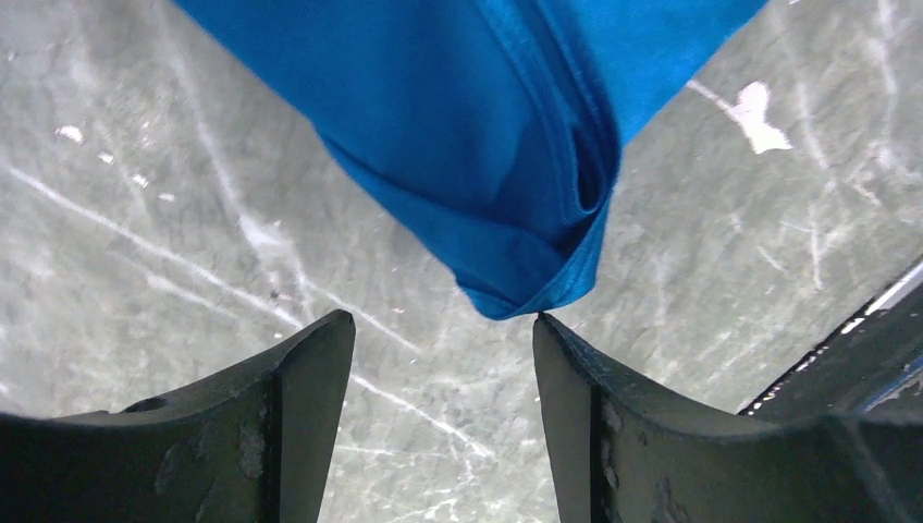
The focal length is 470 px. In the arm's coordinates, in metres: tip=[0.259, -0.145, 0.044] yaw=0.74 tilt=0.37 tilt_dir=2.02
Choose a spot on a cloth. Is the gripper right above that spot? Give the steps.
Cloth: at (476, 102)
Spot straight below the gripper: (434, 259)
Error right in the image: about 0.013 m
Error up in the image: about 0.060 m
Image right, in the arm's axes = (cos(yaw), sin(yaw)) = (cos(0.74), sin(0.74)) = (0.738, 0.674)
Image up, in the arm's axes = (-sin(yaw), cos(yaw)) = (-0.674, 0.738)
Move = error right * image right + error up * image up = 0.013 * (0.738, 0.674) + 0.060 * (-0.674, 0.738) = (-0.031, 0.053) m
Target = tip + move = (0.259, -0.145) + (-0.031, 0.053) = (0.228, -0.092) m
Distance to move = sqrt((-0.031)^2 + 0.053^2) = 0.061 m
Lined up (within 0.02 m)? 0.061 >= 0.02, so no
